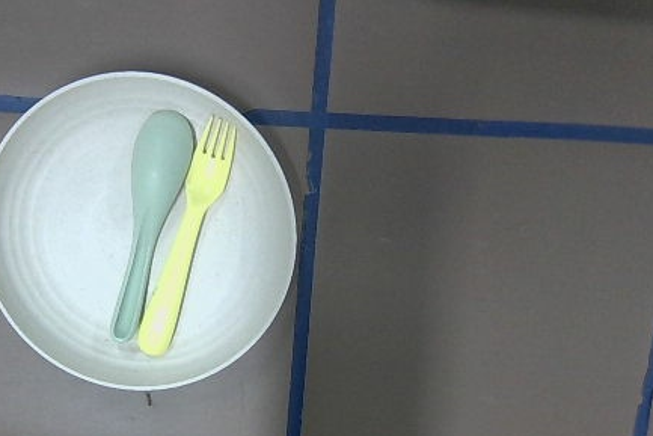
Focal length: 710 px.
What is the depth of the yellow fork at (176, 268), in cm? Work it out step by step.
True size ≈ 15.5 cm
Edges: (148, 353), (226, 121)
Apparent size = √((226 − 148)² + (353 − 121)²) = 245 px
Depth = focal length × true size / apparent size = 710 × 15.5 / 245 = 44.9 cm
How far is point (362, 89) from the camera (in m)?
0.43
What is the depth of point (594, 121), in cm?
42.9
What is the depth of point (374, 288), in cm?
46.0
